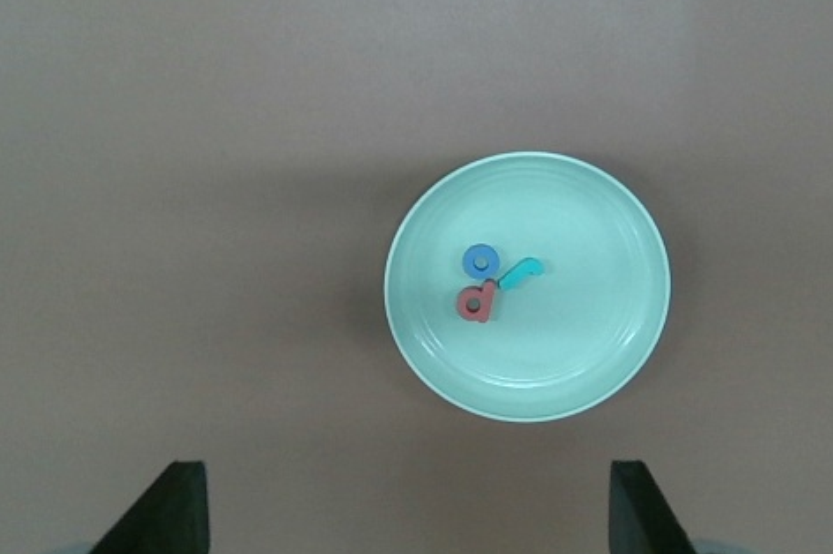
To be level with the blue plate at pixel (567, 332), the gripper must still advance 334 millimetres.
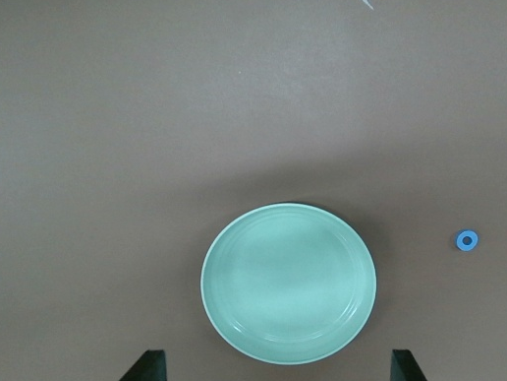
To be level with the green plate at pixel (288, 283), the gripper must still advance 283 millimetres.
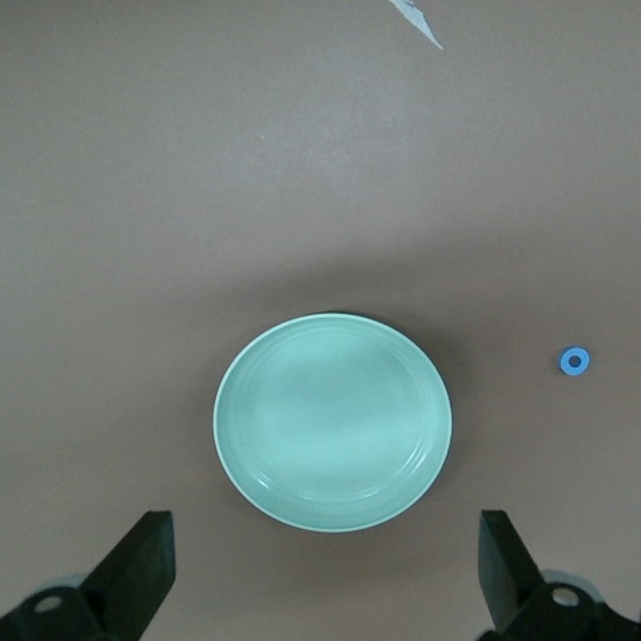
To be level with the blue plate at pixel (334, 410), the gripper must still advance 282 millimetres.
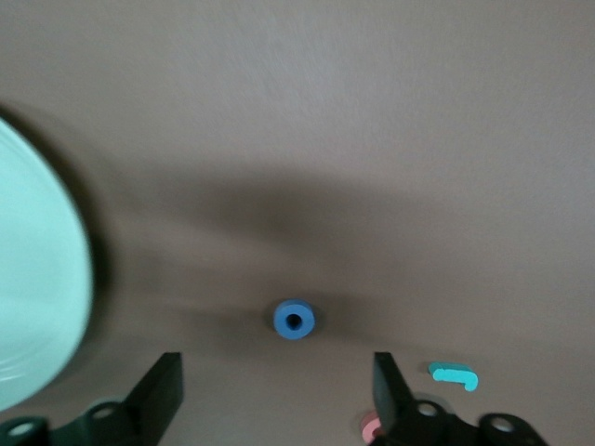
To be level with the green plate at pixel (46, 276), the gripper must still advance 48 millimetres.
